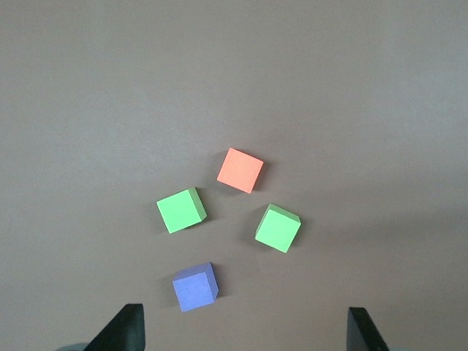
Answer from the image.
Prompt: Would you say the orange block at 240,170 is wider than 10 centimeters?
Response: Nope.

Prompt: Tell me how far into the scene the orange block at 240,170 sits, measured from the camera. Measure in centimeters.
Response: 59 centimeters.

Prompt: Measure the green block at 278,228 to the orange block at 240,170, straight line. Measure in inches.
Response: 5 inches.

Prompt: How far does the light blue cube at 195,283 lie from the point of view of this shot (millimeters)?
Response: 606 millimeters.

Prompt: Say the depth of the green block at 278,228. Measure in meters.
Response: 0.59 meters.

